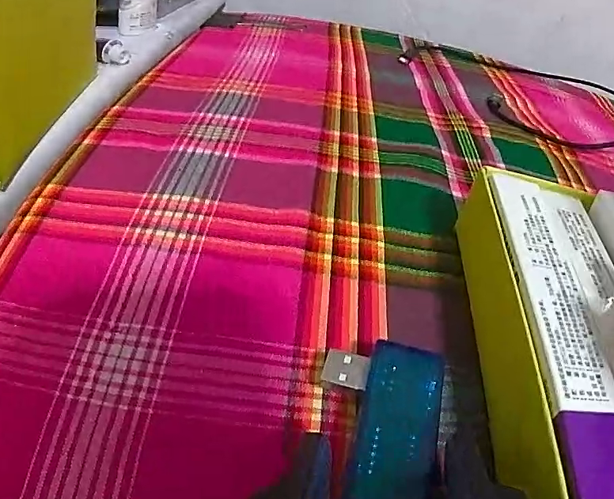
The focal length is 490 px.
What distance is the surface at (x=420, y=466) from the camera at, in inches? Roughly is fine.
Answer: 4 inches.
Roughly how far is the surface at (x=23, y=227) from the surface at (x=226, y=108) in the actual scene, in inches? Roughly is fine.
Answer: 5 inches.
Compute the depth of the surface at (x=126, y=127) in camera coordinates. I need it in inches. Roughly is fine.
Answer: 10 inches.
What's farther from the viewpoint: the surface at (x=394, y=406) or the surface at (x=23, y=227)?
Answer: The surface at (x=23, y=227).
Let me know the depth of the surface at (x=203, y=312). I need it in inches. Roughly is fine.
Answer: 6 inches.
